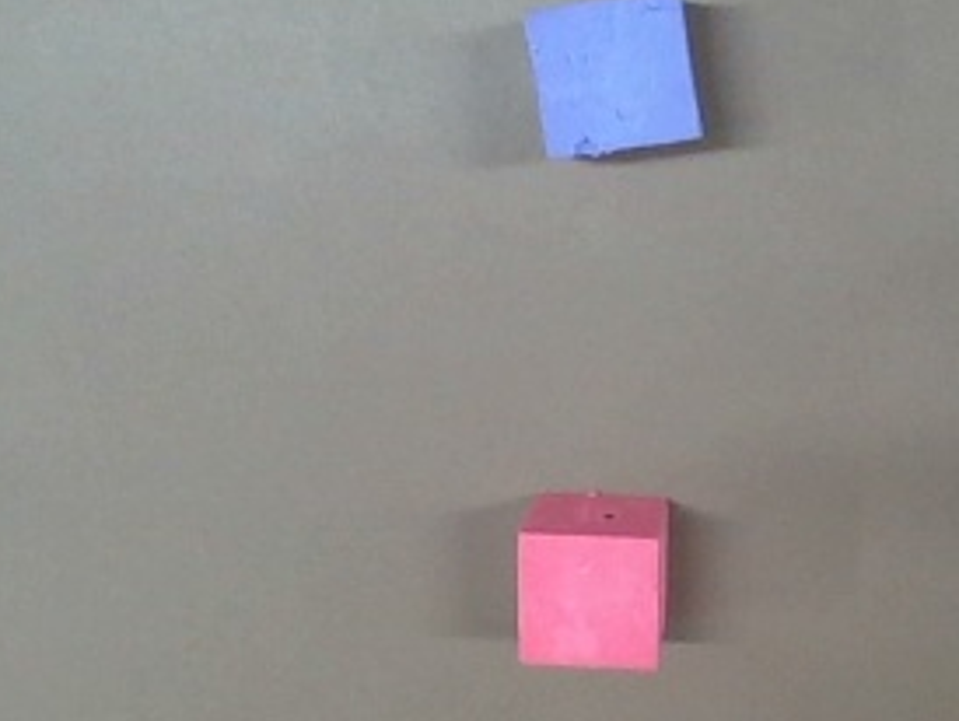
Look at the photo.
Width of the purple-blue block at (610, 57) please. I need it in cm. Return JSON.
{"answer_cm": 6.0}
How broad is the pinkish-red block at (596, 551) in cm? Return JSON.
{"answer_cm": 6.1}
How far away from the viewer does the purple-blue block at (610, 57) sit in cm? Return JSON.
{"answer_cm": 53.2}
